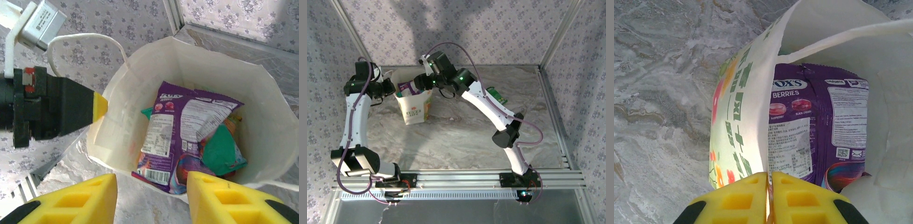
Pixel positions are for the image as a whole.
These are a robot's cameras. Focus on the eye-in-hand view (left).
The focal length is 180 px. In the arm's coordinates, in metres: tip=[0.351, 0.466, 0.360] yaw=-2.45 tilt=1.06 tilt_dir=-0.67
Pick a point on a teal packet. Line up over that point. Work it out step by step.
Teal packet: at (222, 149)
Going straight down, the gripper lands at: (211, 215)
Error right in the image ≈ 0.043 m
Error up in the image ≈ 0.081 m
Image right, in the arm's axes = (cos(yaw), sin(yaw)) = (cos(-2.45), sin(-2.45)) = (-0.770, -0.638)
Image up, in the arm's axes = (-sin(yaw), cos(yaw)) = (0.638, -0.770)
Move = error right × image right + error up × image up = 0.043 × (-0.770, -0.638) + 0.081 × (0.638, -0.770) = (0.019, -0.090) m
New position = tip + move = (0.351, 0.466) + (0.019, -0.090) = (0.370, 0.376) m
Length of the move = √(0.019² + (-0.090)²) = 0.092 m
Lined up already (within 0.02 m)? 0.092 ≥ 0.02, so no
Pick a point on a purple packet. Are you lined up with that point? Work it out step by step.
Purple packet: at (182, 135)
Going straight down, the gripper lands at: (211, 215)
Error right in the image ≈ -0.004 m
Error up in the image ≈ 0.085 m
Image right, in the arm's axes = (cos(yaw), sin(yaw)) = (cos(-2.45), sin(-2.45)) = (-0.770, -0.638)
Image up, in the arm's axes = (-sin(yaw), cos(yaw)) = (0.638, -0.770)
Move = error right × image right + error up × image up = -0.004 × (-0.770, -0.638) + 0.085 × (0.638, -0.770) = (0.057, -0.063) m
New position = tip + move = (0.351, 0.466) + (0.057, -0.063) = (0.408, 0.403) m
Length of the move = √(0.057² + (-0.063)²) = 0.085 m
Lined up (within 0.02 m)? 0.085 ≥ 0.02, so no
